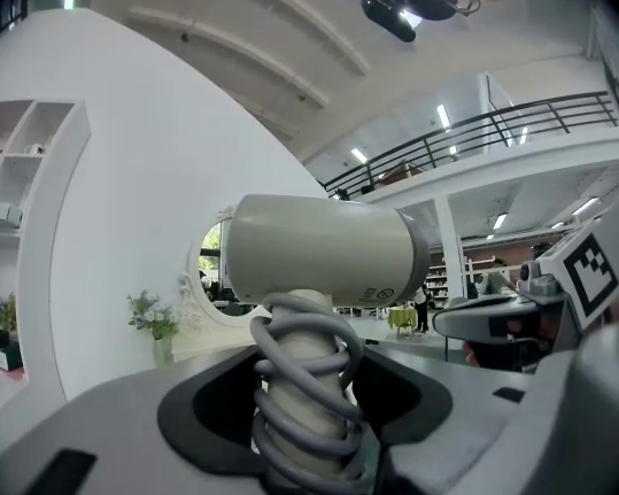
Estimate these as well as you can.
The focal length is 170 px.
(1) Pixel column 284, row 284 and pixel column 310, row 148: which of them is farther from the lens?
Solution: pixel column 310, row 148
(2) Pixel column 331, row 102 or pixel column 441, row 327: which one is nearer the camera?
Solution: pixel column 441, row 327
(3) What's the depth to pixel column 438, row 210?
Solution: 2.33 m
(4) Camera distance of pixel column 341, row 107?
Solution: 3.76 m
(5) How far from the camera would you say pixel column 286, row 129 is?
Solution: 4.40 m
